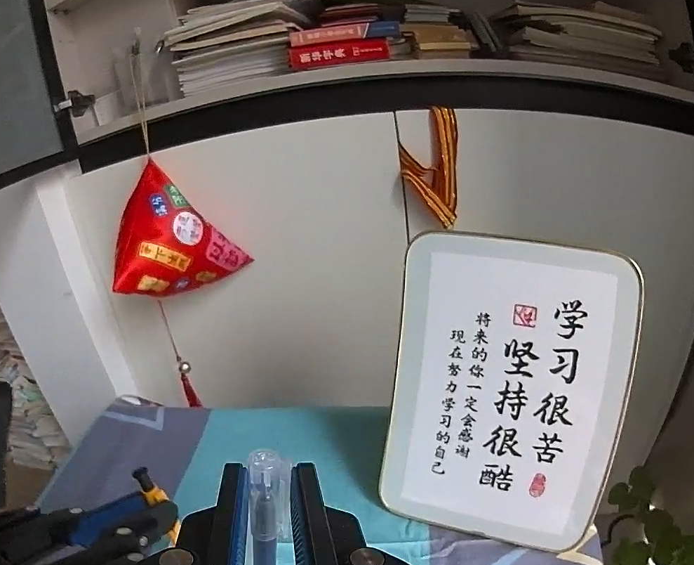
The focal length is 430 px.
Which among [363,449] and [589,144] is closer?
[363,449]

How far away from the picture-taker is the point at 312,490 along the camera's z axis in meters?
0.097

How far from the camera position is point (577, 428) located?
0.287 m

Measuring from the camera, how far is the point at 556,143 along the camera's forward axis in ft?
1.717

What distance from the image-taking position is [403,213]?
591mm

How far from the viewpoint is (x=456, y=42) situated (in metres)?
0.554

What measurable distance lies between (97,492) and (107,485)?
0.014m

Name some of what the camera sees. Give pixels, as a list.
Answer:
- blue gel pen (262,559)

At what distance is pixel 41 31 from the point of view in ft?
1.641

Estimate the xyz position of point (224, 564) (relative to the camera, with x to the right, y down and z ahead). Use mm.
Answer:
(-21, 52, 66)

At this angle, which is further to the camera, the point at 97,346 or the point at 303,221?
the point at 97,346

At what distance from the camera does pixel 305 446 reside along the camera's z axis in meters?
0.432

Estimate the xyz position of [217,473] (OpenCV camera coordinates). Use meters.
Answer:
(-0.132, 0.196, 0.401)

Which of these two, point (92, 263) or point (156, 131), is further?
point (92, 263)

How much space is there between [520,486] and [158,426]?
1.362ft

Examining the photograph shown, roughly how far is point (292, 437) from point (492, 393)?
0.233 m

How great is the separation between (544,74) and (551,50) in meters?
0.133

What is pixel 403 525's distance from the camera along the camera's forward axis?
13.04 inches
